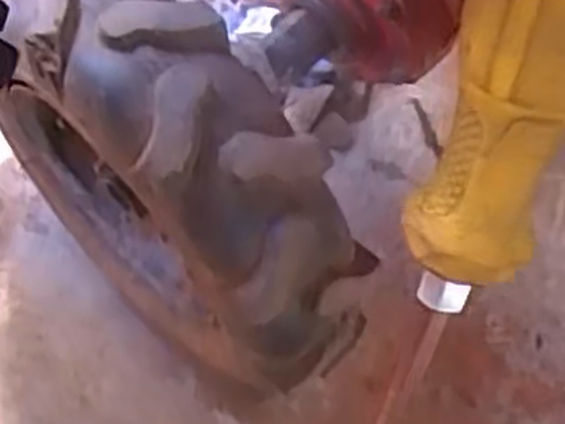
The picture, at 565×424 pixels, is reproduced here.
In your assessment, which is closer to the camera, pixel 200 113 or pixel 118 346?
pixel 200 113

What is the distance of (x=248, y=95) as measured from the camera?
56.5 cm

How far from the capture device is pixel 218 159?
0.555 m

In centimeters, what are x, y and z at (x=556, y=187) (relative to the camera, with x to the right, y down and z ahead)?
(26.6, -2.5, 96.6)

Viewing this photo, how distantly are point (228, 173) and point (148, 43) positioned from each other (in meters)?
0.090

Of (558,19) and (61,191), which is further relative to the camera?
(61,191)

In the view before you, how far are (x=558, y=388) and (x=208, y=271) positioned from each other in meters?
0.492

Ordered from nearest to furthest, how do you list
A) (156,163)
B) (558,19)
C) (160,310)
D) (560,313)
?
(558,19), (156,163), (160,310), (560,313)

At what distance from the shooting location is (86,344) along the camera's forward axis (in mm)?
877

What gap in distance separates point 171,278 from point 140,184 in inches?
9.04

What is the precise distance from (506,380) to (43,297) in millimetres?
447

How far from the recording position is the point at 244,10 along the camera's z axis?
0.919 meters

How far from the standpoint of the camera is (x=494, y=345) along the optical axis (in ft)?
3.136

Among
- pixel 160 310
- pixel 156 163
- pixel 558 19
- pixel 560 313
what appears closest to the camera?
pixel 558 19

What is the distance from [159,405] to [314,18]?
1.243 ft

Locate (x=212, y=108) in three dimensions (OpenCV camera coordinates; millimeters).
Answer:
(-41, -61, 553)

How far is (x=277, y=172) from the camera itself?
56.8 cm

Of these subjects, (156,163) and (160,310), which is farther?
(160,310)

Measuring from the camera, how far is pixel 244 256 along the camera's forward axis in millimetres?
578

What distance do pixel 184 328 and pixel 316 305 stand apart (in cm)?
20.5

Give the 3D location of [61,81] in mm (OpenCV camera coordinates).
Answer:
(-134, -79, 565)

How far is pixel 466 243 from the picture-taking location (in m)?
0.212

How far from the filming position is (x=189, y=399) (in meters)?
0.880
